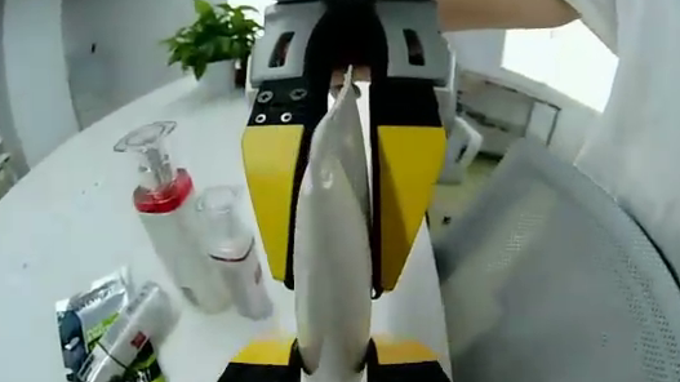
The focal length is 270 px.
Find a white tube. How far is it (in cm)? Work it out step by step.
Pixel: (333, 252)
Edges: (296, 241), (368, 238)
Apparent size = √((368 − 296)² + (241 − 238)²) = 72 px
Real size ≈ 2.0 cm
Depth = focal length × real size / apparent size = 270 × 2.0 / 72 = 7.5 cm
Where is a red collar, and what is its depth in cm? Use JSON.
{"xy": [165, 196], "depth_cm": 15.0}
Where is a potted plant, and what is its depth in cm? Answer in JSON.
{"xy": [216, 39], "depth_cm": 67.1}
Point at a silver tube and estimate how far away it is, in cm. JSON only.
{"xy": [124, 336], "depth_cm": 16.7}
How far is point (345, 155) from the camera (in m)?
0.07
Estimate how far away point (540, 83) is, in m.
1.65
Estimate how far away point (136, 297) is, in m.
0.20
